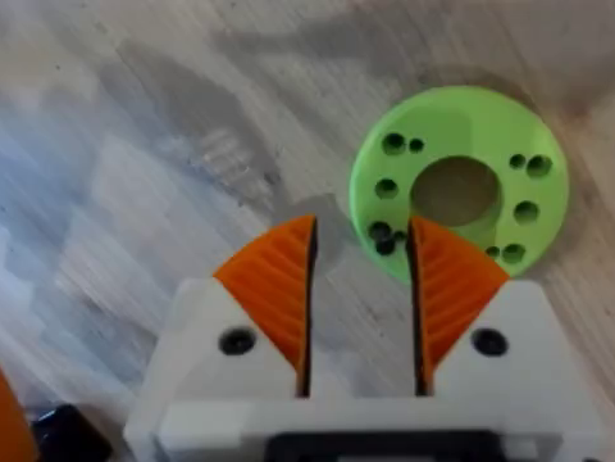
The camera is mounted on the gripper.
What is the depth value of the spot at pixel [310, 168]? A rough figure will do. 9 in.
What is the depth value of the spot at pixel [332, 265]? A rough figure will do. 9 in.
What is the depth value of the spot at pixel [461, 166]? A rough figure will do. 8 in.
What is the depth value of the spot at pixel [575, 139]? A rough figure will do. 7 in.
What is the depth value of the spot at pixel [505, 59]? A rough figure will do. 7 in.
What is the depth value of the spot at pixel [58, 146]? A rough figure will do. 10 in.
